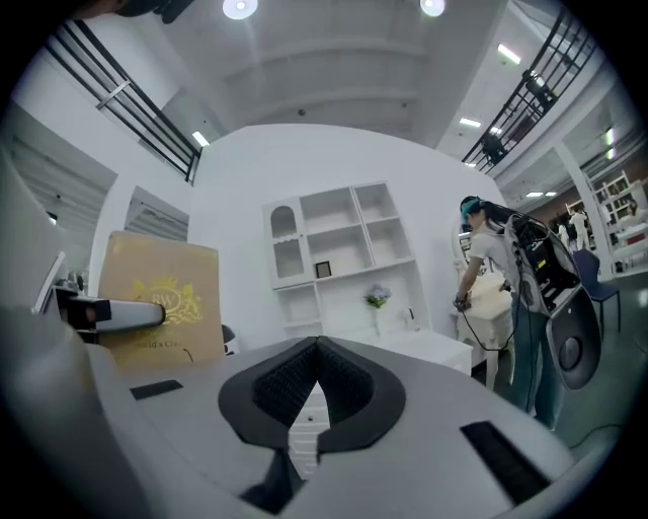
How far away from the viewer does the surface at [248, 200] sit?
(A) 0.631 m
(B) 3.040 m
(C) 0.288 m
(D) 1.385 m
D
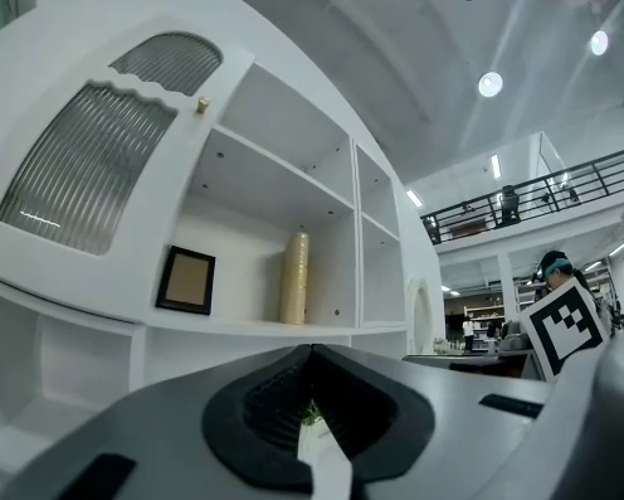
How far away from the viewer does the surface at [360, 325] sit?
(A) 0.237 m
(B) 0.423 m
B
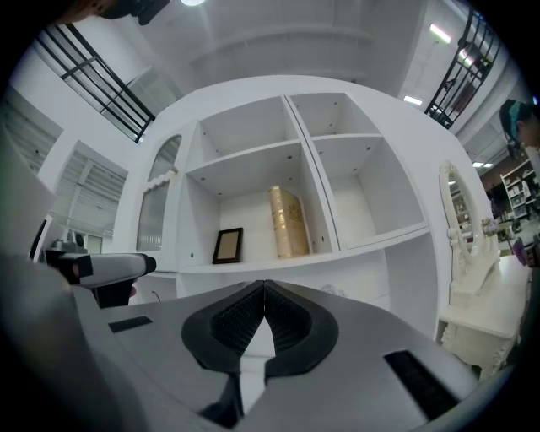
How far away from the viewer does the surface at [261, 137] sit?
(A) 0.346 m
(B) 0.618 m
B
